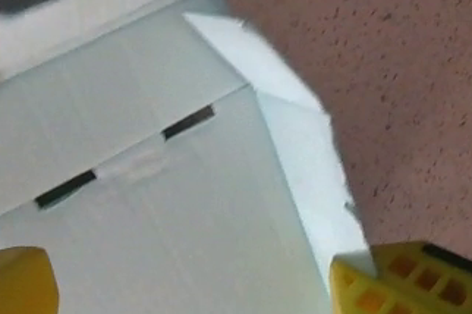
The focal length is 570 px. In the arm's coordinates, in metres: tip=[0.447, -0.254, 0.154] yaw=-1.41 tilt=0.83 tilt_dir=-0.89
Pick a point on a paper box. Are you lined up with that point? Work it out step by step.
Paper box: at (116, 125)
Going straight down, the gripper lands at: (56, 154)
Error right in the image: about 0.018 m
Error up in the image: about 0.008 m
Image right, in the arm's axes = (cos(yaw), sin(yaw)) = (cos(-1.41), sin(-1.41)) = (0.160, -0.987)
Image up, in the arm's axes = (-sin(yaw), cos(yaw)) = (0.987, 0.160)
Move = error right * image right + error up * image up = 0.018 * (0.160, -0.987) + 0.008 * (0.987, 0.160) = (0.011, -0.016) m
New position = tip + move = (0.447, -0.254) + (0.011, -0.016) = (0.458, -0.270) m
Length of the move = sqrt(0.011^2 + (-0.016)^2) = 0.019 m
Lined up (within 0.02 m)? 0.019 < 0.02, so yes
